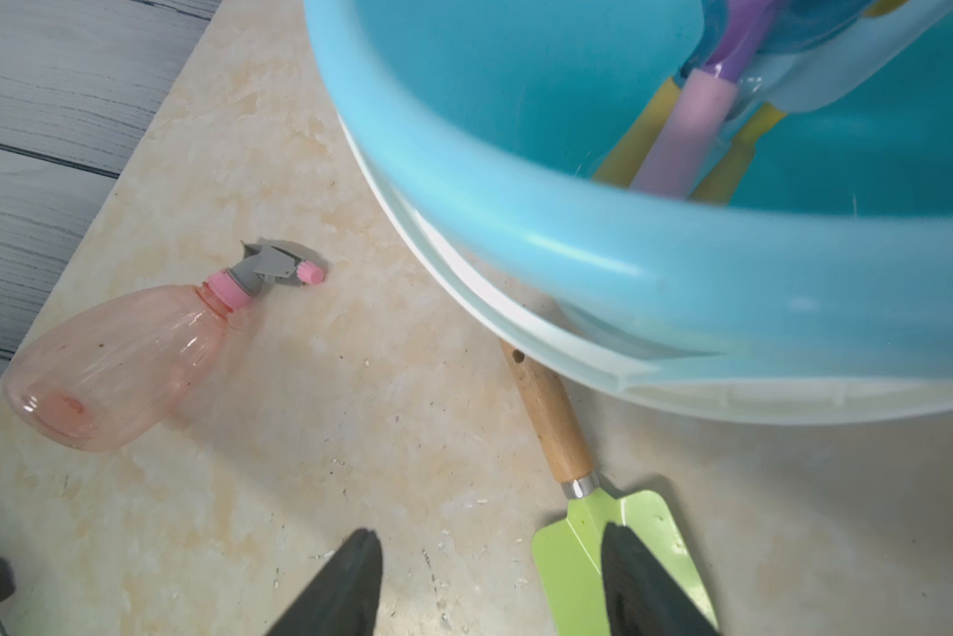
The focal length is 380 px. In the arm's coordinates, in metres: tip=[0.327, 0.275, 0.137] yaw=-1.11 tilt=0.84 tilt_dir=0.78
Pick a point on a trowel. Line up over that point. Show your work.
Trowel: pixel (578, 487)
Going straight down, the gripper lands at: (564, 493)
Gap right in the picture ≈ 0.007 m
Gap up in the picture ≈ 0.003 m
Picture right, in the arm's axes = (cos(yaw), sin(yaw)) = (cos(-1.11), sin(-1.11)) = (0.445, -0.896)
Picture up, in the arm's axes = (-sin(yaw), cos(yaw)) = (0.896, 0.445)
Move = gap right × picture right + gap up × picture up = 0.007 × (0.445, -0.896) + 0.003 × (0.896, 0.445) = (0.006, -0.005) m
New position = tip + move = (0.327, 0.275) + (0.006, -0.005) = (0.333, 0.270) m
Length of the move = √(0.006² + (-0.005)²) = 0.008 m
Lined up before moving (within 0.02 m)? 0.008 < 0.02, so yes
